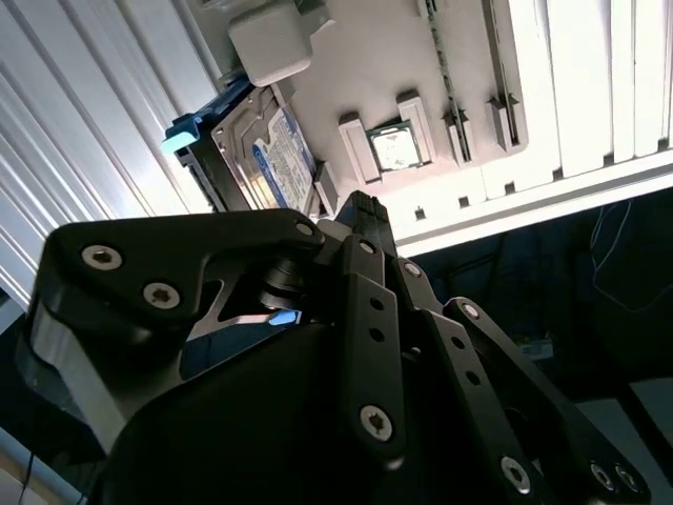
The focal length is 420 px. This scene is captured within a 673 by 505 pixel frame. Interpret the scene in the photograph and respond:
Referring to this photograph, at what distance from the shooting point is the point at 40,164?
0.372 metres

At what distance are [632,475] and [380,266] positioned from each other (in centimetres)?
7.2

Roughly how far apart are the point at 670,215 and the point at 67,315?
1623 millimetres

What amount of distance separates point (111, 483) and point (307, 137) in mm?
311

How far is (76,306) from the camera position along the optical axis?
68 mm

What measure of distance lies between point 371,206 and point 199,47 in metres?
0.236

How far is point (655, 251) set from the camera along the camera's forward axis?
1.340m

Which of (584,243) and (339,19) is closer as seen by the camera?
(339,19)

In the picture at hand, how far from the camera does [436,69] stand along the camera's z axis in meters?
0.306

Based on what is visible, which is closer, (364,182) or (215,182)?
(215,182)

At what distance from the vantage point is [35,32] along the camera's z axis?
31.3 cm

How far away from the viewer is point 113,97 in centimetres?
33.6

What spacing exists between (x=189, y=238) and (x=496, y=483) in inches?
2.84

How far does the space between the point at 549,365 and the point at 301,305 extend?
1.794m

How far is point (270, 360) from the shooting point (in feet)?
0.252

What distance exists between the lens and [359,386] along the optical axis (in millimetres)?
70

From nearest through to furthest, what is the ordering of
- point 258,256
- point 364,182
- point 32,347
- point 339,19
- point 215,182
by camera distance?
point 32,347
point 258,256
point 215,182
point 339,19
point 364,182

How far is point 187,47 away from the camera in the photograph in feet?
1.027

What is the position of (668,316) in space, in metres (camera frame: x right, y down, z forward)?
(1.198, 0.236, 1.479)

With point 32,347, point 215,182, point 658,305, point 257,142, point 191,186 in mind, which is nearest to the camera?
point 32,347

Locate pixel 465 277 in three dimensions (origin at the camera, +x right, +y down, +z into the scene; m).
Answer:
(0.428, 0.088, 1.370)

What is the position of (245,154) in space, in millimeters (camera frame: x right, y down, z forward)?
(-46, -50, 215)

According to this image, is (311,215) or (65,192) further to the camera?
(65,192)
